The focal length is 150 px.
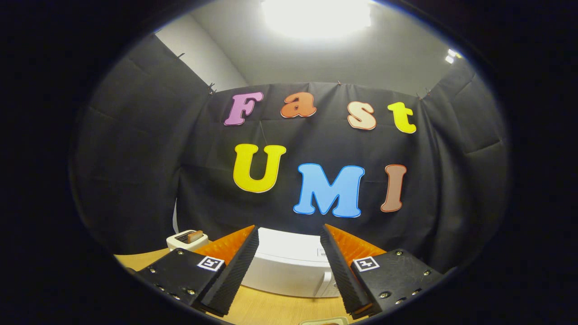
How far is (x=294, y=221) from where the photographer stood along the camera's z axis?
696mm

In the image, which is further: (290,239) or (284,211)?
(284,211)

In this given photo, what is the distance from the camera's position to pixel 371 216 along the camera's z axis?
2.096ft

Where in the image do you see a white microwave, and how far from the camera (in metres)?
(289,266), 0.332 metres

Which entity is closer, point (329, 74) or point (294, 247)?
point (294, 247)

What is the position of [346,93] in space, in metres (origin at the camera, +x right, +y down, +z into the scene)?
(0.360, -0.578, 0.834)

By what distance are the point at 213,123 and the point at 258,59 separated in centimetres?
159.3

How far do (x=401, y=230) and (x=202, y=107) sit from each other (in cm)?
169.5

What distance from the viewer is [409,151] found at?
66.2cm

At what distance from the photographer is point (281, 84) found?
0.949 m

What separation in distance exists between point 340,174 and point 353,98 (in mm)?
597

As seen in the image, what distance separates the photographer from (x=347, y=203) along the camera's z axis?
66.5 cm

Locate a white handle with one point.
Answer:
[323,284]

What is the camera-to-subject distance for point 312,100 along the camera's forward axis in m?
0.850

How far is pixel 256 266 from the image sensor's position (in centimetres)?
33.5

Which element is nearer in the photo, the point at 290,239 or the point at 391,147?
the point at 290,239

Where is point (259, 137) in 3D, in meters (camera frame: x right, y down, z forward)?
(-0.199, -0.209, 0.840)

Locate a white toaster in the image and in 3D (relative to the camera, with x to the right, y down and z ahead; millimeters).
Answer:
(186,239), at (-460, 355, 438)

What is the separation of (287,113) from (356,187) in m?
0.623

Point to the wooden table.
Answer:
(270, 309)

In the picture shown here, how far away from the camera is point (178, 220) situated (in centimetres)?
75.6
